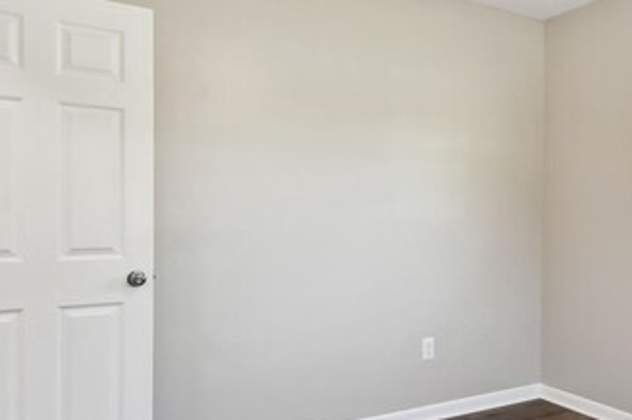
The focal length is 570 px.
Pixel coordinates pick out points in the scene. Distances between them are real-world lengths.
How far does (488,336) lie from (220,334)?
164cm

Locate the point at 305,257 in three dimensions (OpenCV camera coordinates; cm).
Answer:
(-4, 25, 299)

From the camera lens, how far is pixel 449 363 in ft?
10.9

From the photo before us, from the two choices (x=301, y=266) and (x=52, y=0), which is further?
(x=301, y=266)

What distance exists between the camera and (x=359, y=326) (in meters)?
3.09

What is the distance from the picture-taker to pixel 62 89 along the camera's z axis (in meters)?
2.46

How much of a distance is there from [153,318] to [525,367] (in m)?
2.30

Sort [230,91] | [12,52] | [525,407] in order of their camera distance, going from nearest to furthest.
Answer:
[12,52], [230,91], [525,407]

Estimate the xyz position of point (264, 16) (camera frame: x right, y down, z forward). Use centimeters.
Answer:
(-23, -95, 293)

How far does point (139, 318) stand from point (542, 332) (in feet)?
8.06

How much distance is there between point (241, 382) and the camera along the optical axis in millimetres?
2850

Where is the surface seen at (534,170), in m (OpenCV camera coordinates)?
(1.44, -0.26, 3.58)

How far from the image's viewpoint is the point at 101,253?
98.8 inches

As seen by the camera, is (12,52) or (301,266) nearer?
(12,52)

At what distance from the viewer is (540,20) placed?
3.59 metres

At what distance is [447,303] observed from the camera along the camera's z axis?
3321mm

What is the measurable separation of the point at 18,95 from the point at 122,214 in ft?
1.86

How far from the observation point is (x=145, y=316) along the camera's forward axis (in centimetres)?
255

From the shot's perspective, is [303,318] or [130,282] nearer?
[130,282]

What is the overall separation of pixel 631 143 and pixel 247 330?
2.30 metres

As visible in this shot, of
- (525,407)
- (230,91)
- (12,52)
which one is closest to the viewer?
(12,52)

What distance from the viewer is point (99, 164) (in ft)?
8.22

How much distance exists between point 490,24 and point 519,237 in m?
1.35
